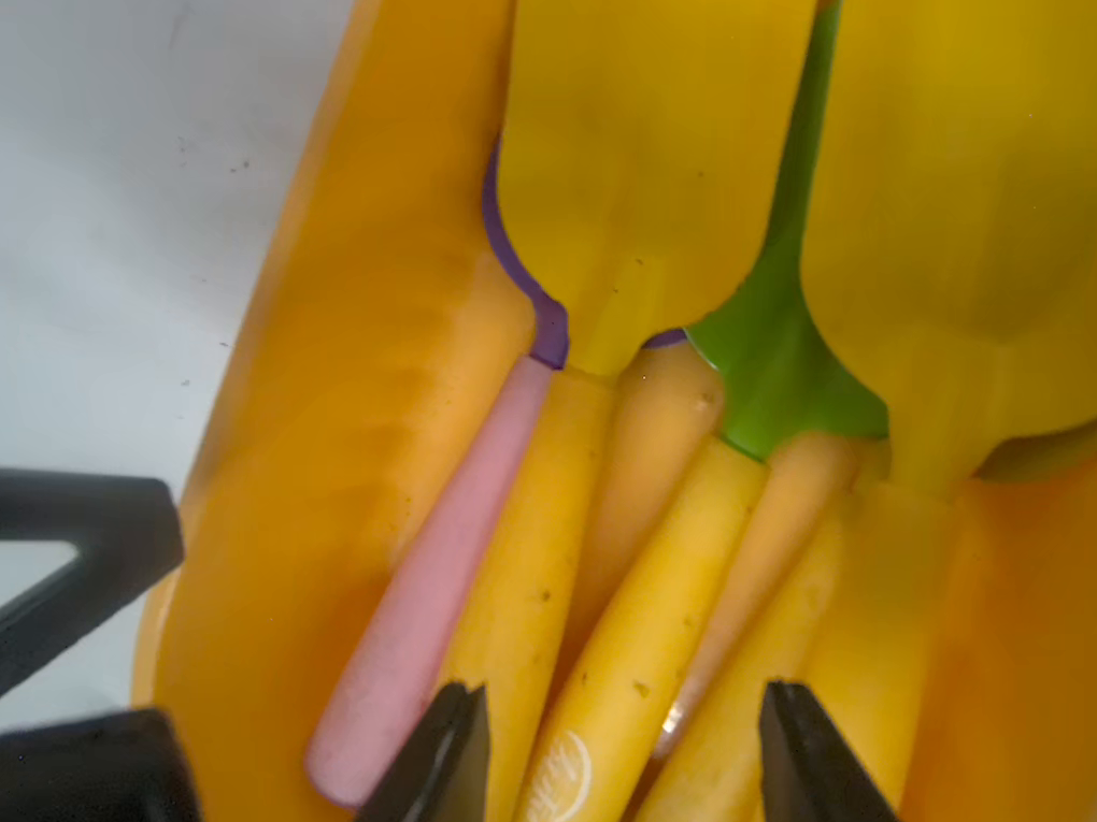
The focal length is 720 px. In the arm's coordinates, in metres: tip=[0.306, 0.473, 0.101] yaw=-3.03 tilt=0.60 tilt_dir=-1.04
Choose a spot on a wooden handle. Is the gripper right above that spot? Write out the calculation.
Wooden handle: at (620, 689)
Going straight down, the gripper lands at: (688, 583)
Gap right in the picture ≈ -0.014 m
Gap up in the picture ≈ -0.021 m
Picture right, in the arm's axes = (cos(yaw), sin(yaw)) = (cos(-3.03), sin(-3.03)) = (-0.994, -0.111)
Picture up, in the arm's axes = (-sin(yaw), cos(yaw)) = (0.111, -0.994)
Move = gap right × picture right + gap up × picture up = -0.014 × (-0.994, -0.111) + (-0.021) × (0.111, -0.994) = (0.012, 0.022) m
Target = tip + move = (0.306, 0.473) + (0.012, 0.022) = (0.318, 0.495) m
Distance to move = √(0.012² + 0.022²) = 0.025 m
Lined up (within 0.02 m)? 0.025 ≥ 0.02, so no
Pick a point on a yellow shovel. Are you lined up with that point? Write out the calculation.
Yellow shovel: at (663, 9)
Going straight down, the gripper lands at: (688, 583)
Gap right in the picture ≈ -0.004 m
Gap up in the picture ≈ 0.119 m
Picture right, in the arm's axes = (cos(yaw), sin(yaw)) = (cos(-3.03), sin(-3.03)) = (-0.994, -0.111)
Picture up, in the arm's axes = (-sin(yaw), cos(yaw)) = (0.111, -0.994)
Move = gap right × picture right + gap up × picture up = -0.004 × (-0.994, -0.111) + 0.119 × (0.111, -0.994) = (0.017, -0.118) m
Target = tip + move = (0.306, 0.473) + (0.017, -0.118) = (0.323, 0.355) m
Distance to move = √(0.017² + (-0.118)²) = 0.119 m
Lined up (within 0.02 m)? 0.119 ≥ 0.02, so no
